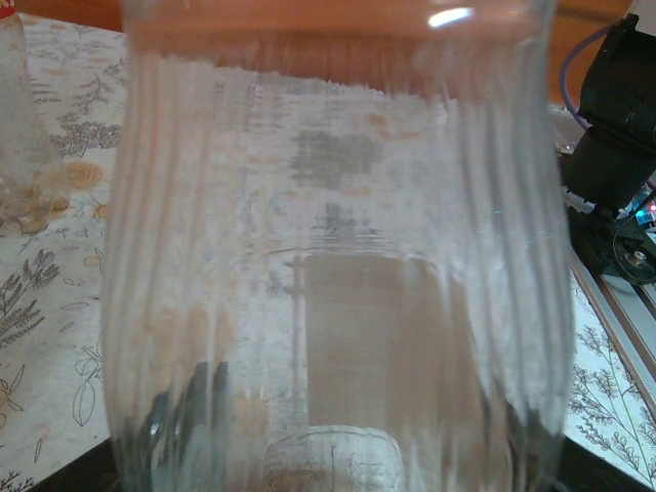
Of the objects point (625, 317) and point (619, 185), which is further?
point (619, 185)

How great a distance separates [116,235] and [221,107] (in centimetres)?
12.6

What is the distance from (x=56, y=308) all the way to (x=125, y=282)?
35 millimetres

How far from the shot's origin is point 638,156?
12.27 inches

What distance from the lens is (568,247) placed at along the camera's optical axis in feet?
1.062

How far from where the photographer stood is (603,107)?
0.309m

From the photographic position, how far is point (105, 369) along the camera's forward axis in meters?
0.188

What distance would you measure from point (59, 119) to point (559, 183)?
1.534 feet

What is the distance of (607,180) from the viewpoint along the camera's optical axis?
1.084ft

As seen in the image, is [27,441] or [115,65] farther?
[115,65]

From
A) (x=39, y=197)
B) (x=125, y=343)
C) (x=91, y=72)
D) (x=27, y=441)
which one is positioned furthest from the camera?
(x=91, y=72)

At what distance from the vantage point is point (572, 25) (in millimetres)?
561

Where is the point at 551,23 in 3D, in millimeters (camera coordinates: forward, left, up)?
(559, -315, 314)

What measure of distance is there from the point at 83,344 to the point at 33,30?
1.719 ft

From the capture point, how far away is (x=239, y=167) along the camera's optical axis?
0.924ft

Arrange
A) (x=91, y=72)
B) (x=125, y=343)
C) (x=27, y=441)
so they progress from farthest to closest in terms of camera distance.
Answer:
(x=91, y=72) → (x=125, y=343) → (x=27, y=441)

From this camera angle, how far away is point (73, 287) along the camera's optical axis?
22.0 centimetres

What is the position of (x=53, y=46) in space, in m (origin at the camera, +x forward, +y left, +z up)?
(0.480, 0.334, 0.241)

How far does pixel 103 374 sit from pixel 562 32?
27.06 inches

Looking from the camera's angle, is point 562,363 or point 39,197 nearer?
point 562,363

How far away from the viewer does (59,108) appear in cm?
36.8

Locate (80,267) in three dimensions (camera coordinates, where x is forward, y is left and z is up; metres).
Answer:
(0.231, 0.145, -0.013)

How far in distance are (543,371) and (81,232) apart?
0.294m
